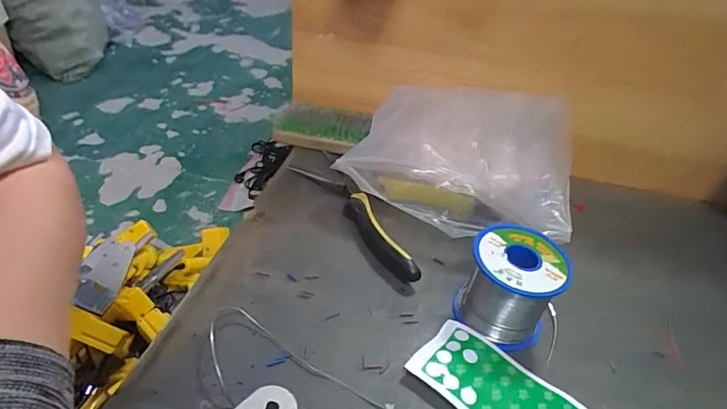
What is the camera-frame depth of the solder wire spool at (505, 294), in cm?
32.2
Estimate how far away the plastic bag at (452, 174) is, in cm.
41.9
